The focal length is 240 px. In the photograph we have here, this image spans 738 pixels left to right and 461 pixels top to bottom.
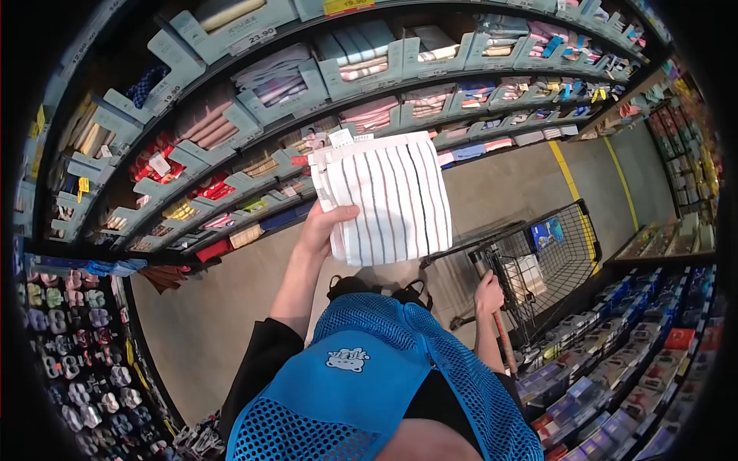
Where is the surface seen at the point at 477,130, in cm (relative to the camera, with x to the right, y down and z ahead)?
(52.9, -55.4, 103.3)

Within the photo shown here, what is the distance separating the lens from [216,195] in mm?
759

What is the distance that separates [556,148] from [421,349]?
2134mm

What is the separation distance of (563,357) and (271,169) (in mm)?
1744

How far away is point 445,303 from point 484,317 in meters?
0.933

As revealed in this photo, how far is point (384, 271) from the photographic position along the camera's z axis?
1.503 m

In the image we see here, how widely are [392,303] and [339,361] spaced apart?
321 mm

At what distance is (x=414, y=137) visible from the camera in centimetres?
30.7

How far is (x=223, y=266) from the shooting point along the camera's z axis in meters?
1.622

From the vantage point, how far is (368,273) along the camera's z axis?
1454 mm

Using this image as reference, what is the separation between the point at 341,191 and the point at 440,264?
4.254 feet

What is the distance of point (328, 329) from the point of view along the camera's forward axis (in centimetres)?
46.5

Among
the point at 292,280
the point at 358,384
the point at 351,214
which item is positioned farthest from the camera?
the point at 292,280

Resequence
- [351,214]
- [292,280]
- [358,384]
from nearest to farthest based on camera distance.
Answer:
[358,384] < [351,214] < [292,280]

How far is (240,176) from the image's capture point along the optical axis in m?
0.727

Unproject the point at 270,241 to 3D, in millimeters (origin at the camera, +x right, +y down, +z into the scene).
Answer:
(-772, 19, 1656)

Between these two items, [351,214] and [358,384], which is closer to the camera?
[358,384]

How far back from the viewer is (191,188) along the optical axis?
63.2cm

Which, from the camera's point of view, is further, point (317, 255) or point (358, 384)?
point (317, 255)

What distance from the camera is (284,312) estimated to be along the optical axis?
36.7 centimetres

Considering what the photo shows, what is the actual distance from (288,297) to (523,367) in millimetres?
753

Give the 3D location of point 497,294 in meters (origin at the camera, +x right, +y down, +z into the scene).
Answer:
(0.343, 0.152, 0.577)

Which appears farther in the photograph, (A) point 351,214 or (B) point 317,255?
(B) point 317,255
